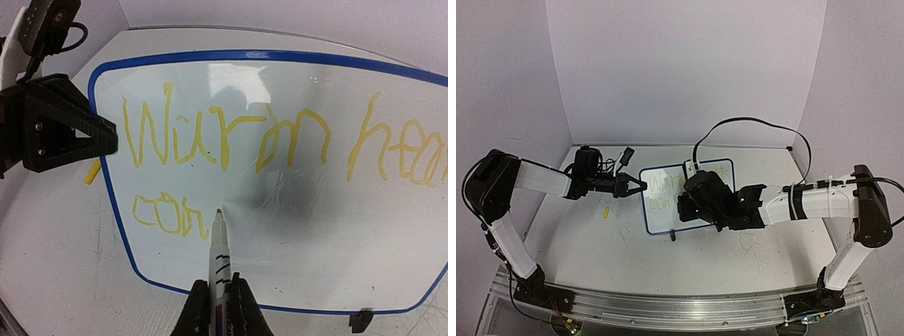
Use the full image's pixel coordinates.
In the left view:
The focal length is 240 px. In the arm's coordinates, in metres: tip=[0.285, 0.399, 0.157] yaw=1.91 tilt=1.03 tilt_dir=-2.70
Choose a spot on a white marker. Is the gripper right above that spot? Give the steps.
White marker: pixel (218, 259)
Where the gripper would land: (247, 295)
Error right in the picture ≈ -0.003 m
Error up in the picture ≈ 0.013 m
Picture right, in the arm's axes = (cos(yaw), sin(yaw)) = (cos(1.91), sin(1.91)) = (-0.333, 0.943)
Picture up, in the arm's axes = (-sin(yaw), cos(yaw)) = (-0.943, -0.333)
Move = error right · picture right + error up · picture up = -0.003 · (-0.333, 0.943) + 0.013 · (-0.943, -0.333) = (-0.011, -0.007) m
Target = tip + move = (0.285, 0.399) + (-0.011, -0.007) = (0.274, 0.392) m
Length of the move = √((-0.011)² + (-0.007)²) = 0.013 m
Lined up (within 0.02 m)? 0.013 < 0.02, so yes
